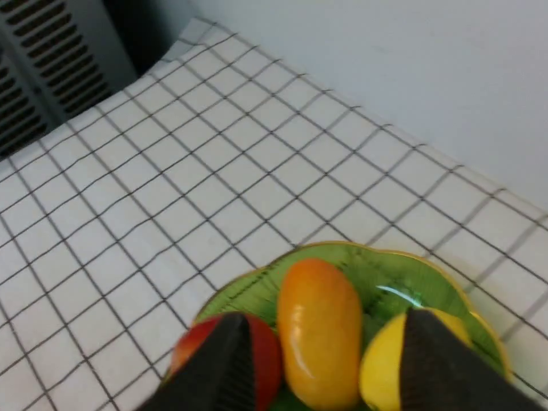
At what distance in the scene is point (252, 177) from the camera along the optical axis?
586 mm

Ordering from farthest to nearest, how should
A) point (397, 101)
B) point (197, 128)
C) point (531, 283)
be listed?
point (197, 128) > point (397, 101) > point (531, 283)

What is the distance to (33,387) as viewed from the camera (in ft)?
1.582

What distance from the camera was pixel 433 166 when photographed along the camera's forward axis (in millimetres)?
535

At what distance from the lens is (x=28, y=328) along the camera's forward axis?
52.3 centimetres

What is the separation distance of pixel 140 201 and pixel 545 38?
43.5cm

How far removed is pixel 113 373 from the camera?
47.3cm

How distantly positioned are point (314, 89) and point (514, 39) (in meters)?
0.308

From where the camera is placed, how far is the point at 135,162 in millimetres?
645

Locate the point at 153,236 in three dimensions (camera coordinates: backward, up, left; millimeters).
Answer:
(-564, -33, 128)

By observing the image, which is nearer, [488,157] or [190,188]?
[488,157]

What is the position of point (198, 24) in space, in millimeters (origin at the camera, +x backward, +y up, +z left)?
(-809, 277, 114)

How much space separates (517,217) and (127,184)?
428 millimetres

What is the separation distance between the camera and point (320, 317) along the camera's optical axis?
38.9 centimetres

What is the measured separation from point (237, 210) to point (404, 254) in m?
0.199

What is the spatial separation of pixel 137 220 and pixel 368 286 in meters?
0.278

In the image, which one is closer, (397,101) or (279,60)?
(397,101)

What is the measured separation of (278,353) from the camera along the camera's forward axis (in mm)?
396

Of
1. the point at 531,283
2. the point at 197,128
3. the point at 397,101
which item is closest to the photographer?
the point at 531,283

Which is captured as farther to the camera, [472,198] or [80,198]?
[80,198]

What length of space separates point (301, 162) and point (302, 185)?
35 mm

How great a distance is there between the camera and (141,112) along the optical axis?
0.704 m

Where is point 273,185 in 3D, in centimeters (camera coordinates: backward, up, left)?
(-57.0, 2.2, 0.0)
